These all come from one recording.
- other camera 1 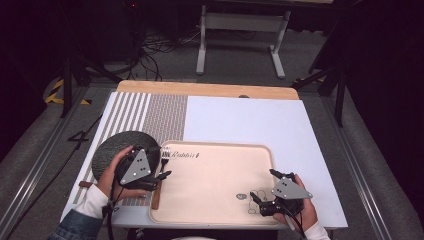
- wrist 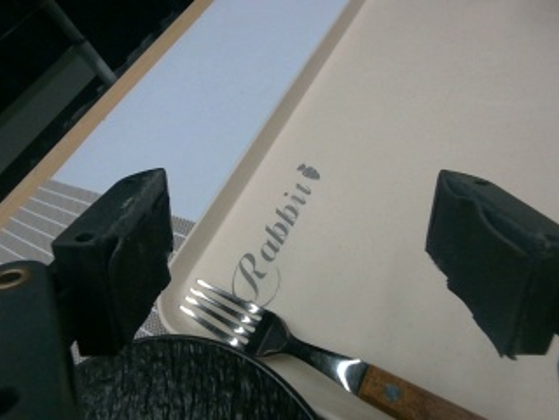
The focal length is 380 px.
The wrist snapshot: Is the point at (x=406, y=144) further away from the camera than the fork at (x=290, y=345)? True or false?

true

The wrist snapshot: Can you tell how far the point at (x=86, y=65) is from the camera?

around 1.606m

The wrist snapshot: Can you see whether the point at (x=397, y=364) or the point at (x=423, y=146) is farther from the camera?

the point at (x=423, y=146)

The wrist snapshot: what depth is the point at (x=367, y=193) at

around 0.221m

